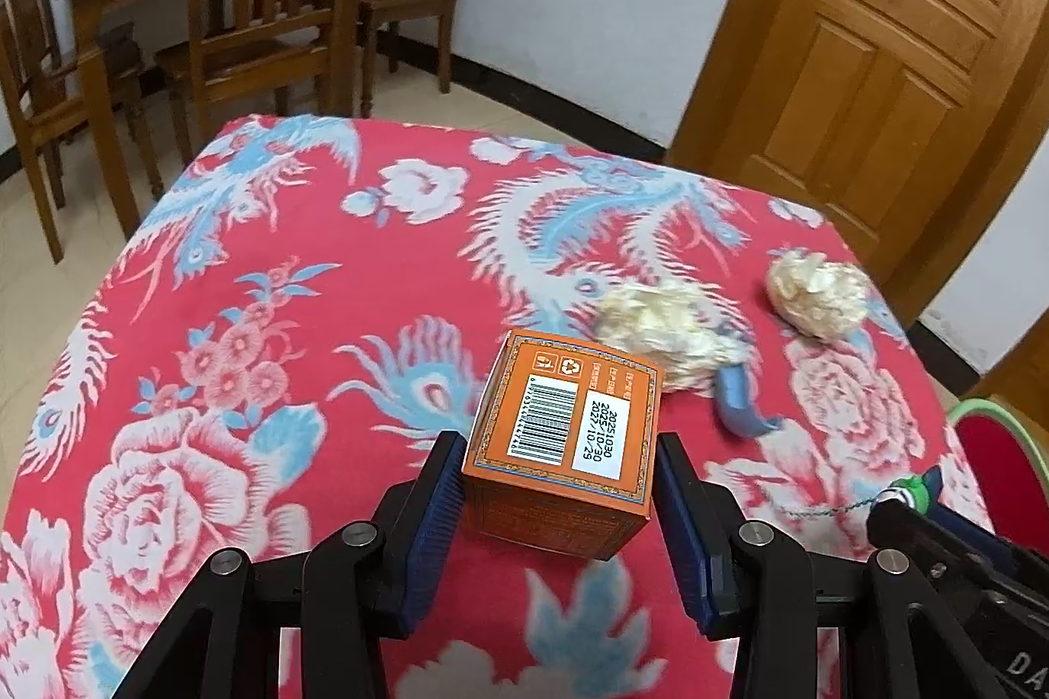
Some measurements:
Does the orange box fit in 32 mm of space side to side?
no

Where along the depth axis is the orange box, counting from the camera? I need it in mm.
103 mm

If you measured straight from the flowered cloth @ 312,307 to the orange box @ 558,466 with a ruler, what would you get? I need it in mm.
163 mm

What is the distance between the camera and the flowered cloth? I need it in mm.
205 mm

